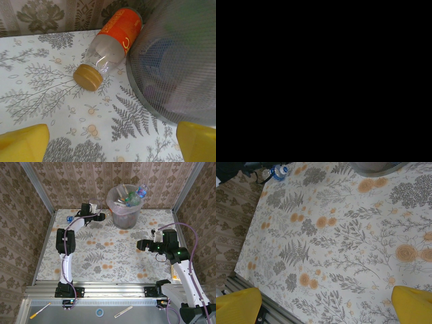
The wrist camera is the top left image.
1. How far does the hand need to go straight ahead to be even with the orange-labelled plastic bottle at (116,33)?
13.7 cm
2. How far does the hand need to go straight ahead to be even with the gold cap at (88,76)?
8.8 cm
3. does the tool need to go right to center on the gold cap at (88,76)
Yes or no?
no
